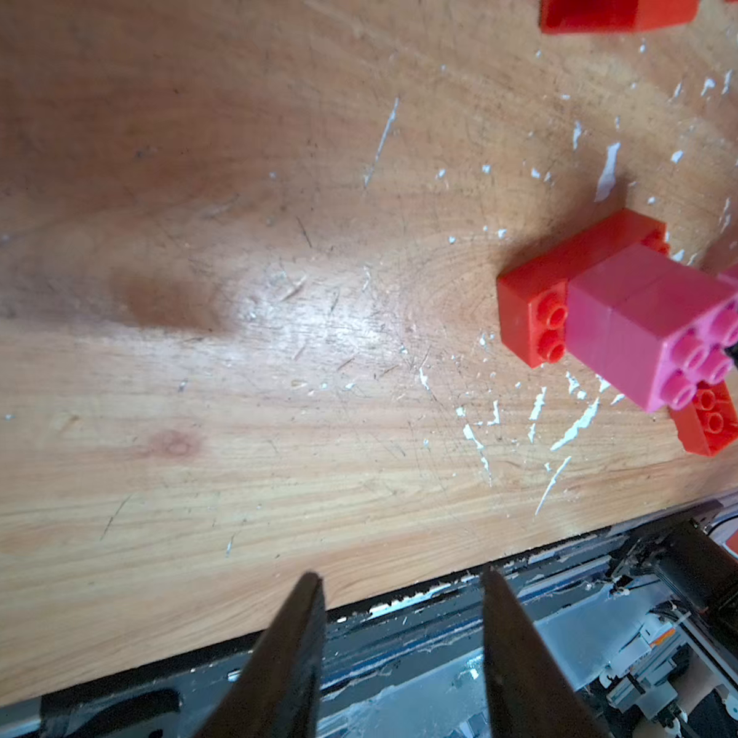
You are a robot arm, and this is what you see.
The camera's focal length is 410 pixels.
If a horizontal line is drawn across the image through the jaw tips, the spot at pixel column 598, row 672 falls below it.
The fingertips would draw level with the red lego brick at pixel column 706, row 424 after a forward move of 160 millimetres.
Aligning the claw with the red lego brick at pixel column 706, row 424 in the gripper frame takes 202 millimetres to the right and 70 millimetres down.
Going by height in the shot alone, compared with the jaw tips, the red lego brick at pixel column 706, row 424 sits higher.
